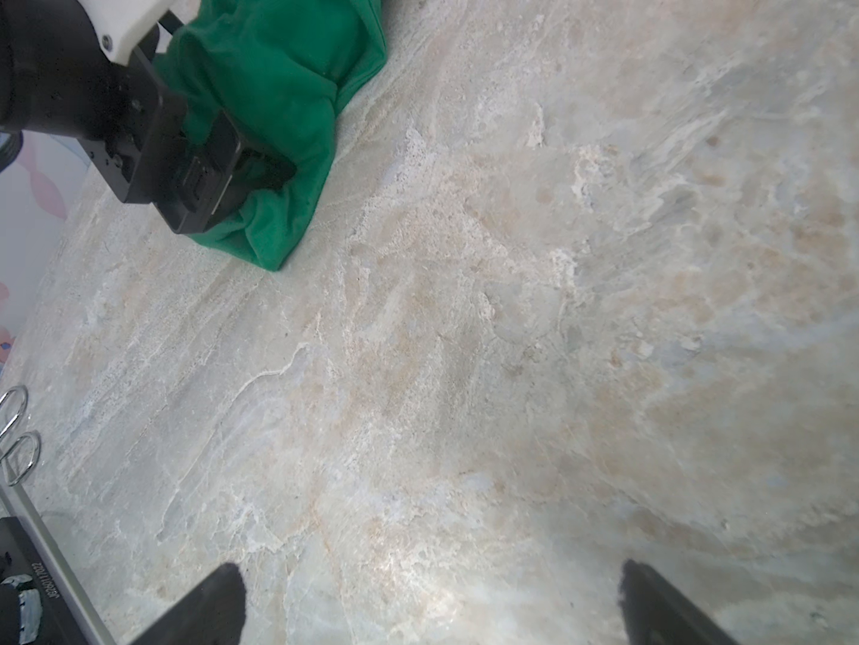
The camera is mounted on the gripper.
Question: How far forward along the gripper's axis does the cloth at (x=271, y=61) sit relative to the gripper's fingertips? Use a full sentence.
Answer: The along-axis distance from the fingertips to the cloth at (x=271, y=61) works out to 0.246m.

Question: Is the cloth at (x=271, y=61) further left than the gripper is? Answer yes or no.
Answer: Yes.

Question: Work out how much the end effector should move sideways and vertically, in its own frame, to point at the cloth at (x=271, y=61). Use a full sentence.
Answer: In the gripper's own frame, pointing the fingers straight at the cloth at (x=271, y=61) calls for a shift of 0.103m left and 0.128m up.

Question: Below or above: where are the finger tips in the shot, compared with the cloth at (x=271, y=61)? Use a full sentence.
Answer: In the shot, the finger tips are below the cloth at (x=271, y=61).

